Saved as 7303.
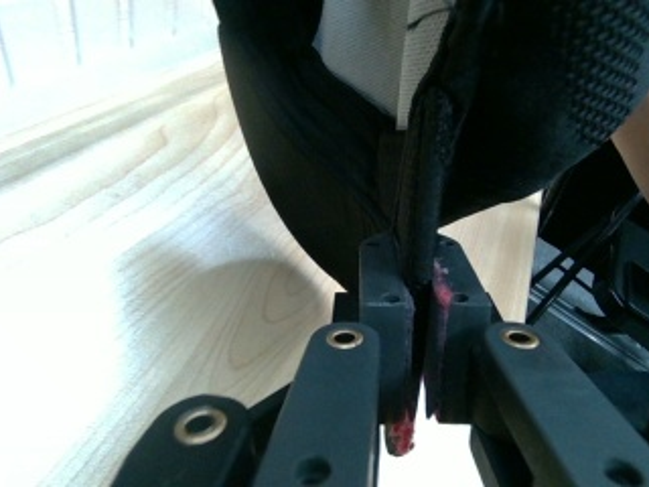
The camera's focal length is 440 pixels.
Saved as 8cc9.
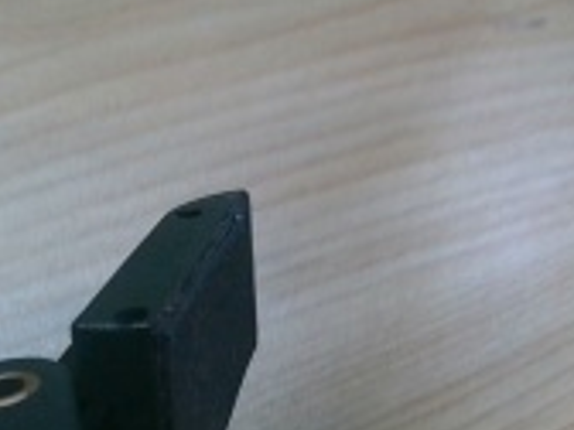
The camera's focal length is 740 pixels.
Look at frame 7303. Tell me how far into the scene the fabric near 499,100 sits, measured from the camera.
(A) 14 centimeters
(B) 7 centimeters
B

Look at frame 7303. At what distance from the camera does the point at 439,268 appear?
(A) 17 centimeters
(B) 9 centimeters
B

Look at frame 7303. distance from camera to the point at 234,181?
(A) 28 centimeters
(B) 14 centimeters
A

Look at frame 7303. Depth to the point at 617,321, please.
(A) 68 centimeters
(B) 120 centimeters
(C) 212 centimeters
A

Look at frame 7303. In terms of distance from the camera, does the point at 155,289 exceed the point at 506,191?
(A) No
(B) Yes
B

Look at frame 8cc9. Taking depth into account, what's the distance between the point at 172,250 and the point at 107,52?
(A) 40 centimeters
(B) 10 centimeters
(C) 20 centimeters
B

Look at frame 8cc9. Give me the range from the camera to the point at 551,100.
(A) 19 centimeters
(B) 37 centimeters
A

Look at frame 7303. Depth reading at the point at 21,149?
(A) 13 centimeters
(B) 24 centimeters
B

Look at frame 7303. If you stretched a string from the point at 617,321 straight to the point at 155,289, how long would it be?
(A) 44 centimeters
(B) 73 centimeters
B

